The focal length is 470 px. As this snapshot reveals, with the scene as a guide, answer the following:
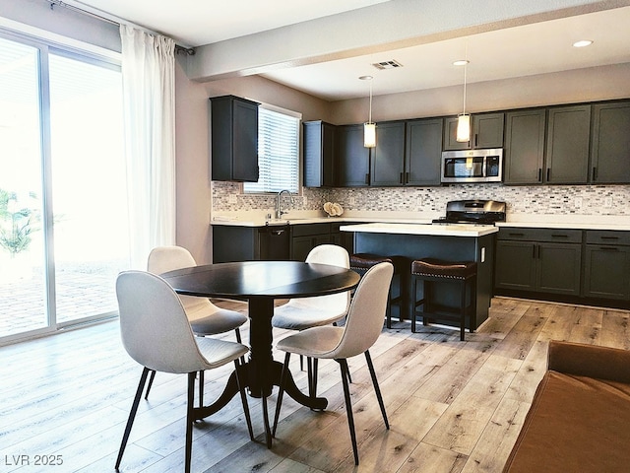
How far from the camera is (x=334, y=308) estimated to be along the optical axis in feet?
9.35

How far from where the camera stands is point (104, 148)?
4258 mm

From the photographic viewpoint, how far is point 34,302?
379 cm

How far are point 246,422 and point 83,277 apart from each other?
8.46ft

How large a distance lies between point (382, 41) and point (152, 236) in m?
2.68

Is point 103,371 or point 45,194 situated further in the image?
point 45,194

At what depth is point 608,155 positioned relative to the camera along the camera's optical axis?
5.16 meters

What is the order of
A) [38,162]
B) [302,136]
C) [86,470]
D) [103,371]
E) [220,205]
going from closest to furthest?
[86,470]
[103,371]
[38,162]
[220,205]
[302,136]

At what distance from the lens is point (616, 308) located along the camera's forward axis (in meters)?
5.04

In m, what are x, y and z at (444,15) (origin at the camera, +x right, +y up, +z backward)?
(0.93, 1.59, -3.38)

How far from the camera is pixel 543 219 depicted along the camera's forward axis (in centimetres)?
580

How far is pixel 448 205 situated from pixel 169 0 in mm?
4193

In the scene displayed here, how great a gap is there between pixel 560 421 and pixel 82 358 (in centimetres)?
305

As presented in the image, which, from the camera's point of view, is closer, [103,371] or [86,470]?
[86,470]

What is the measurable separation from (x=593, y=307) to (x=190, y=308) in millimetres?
4425

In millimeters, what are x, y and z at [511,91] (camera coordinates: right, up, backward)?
(2479, 1833, -5930)

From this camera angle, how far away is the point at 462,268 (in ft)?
12.7

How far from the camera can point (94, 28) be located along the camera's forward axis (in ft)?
13.2

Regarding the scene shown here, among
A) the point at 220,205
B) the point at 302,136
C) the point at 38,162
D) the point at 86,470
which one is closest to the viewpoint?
the point at 86,470

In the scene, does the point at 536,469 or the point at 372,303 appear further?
the point at 372,303

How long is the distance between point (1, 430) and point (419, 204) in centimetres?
548

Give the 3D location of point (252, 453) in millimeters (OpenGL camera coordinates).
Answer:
(-277, -960, -2078)

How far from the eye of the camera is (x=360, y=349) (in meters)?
2.12
